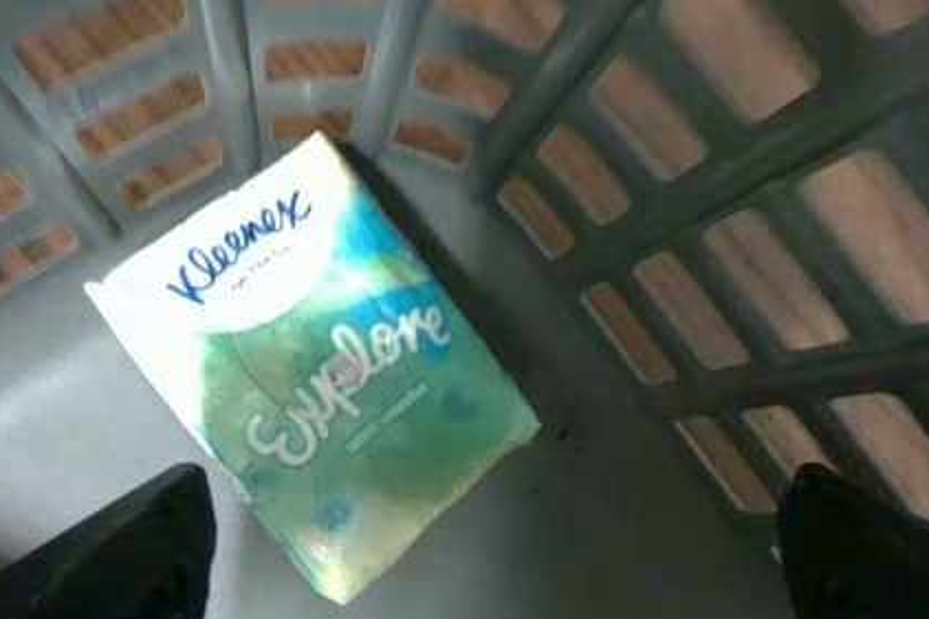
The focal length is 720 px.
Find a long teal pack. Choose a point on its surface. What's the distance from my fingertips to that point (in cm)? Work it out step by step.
Where the fingertips would meet: pixel (484, 510), depth ≈ 9.5 cm
Long teal pack: pixel (313, 355), depth ≈ 13.5 cm
Ahead = object depth - fingertip depth = 13.5 - 9.5 = 4.0 cm
Right of the fingertips ≈ -3.3 cm
Down from the fingertips ≈ -1.5 cm
Distance = sqrt(ahead^2 + right^2 + down^2) = sqrt(4.0^2 + (-3.3)^2 + (-1.5)^2) = 5.4 cm
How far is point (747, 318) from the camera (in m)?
0.126
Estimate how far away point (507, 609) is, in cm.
15.8
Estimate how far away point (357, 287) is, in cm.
14.0
